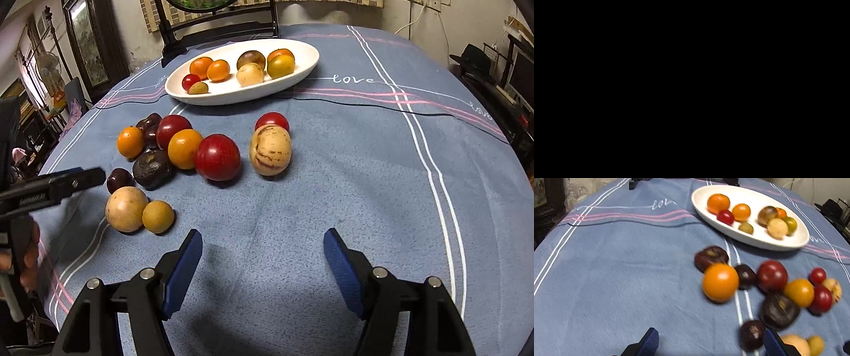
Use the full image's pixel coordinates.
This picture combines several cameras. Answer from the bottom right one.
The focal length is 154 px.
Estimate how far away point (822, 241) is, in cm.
31.6
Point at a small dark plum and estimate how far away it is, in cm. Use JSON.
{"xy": [751, 334], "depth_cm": 12.7}
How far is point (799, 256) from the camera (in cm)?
25.1
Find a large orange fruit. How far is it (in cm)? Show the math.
Location: (720, 282)
Edge pixels: (715, 302), (725, 263)
Size in the image = √((725 − 715)² + (302 − 263)²) = 40 px
Real size ≈ 4.0 cm
Depth = focal length × real size ÷ size in the image = 154 × 4.0 ÷ 40 = 15.4 cm
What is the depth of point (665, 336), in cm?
13.4
